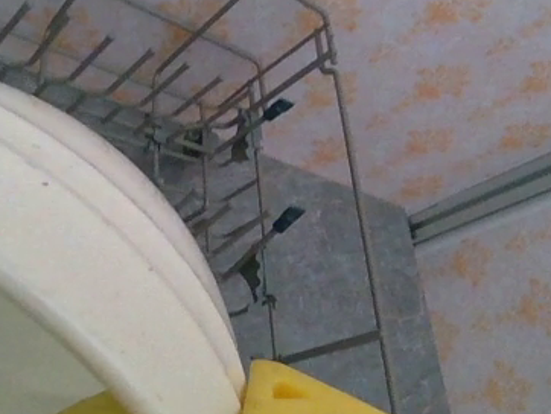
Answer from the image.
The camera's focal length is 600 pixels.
The spot at pixel column 328, row 160 is farther from the camera than the spot at pixel column 66, row 207 by 54.4 cm.
The distance between the camera and the spot at pixel column 413, row 169 comes out to 64.5 cm.
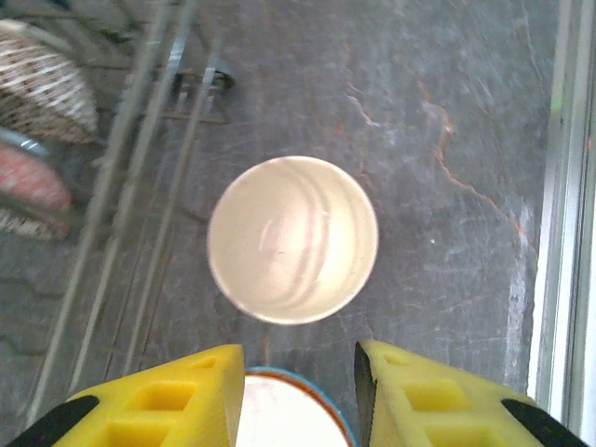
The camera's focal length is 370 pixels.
The spot at pixel column 47, row 296 is farther from the camera than the spot at pixel column 289, row 331 by 4.7 cm.
The distance between the camera and the spot at pixel column 318, row 371 comes out to 27.9 cm.
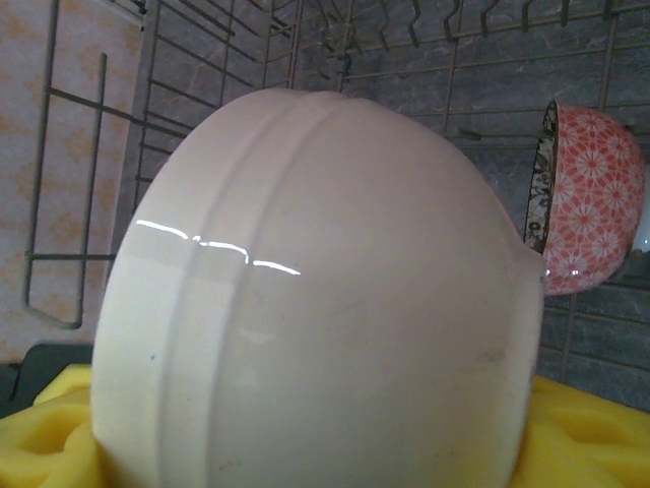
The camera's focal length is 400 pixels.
The spot at pixel column 280, row 84 is farther from the camera than the spot at pixel column 611, row 235 by 28.7 cm.
The distance between the camera and the spot at pixel column 157, row 371 comes out to 5.6 cm.
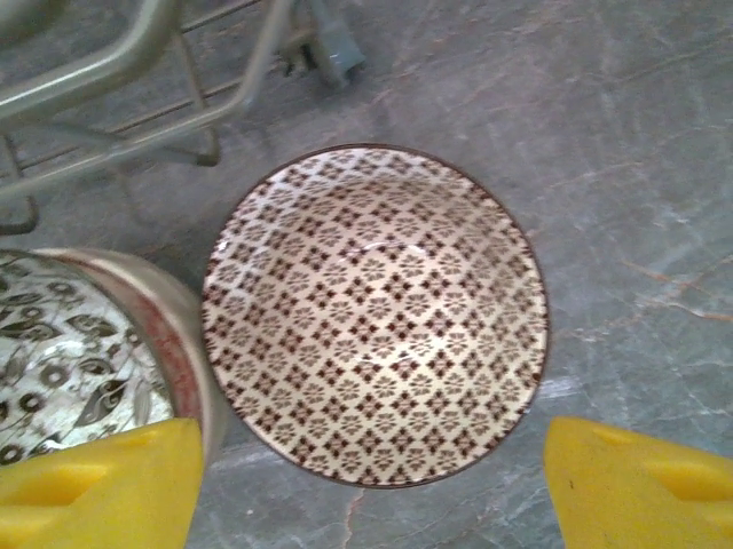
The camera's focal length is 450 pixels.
The distance between the camera and the spot at pixel column 621, row 208 comes out to 19.1 cm.
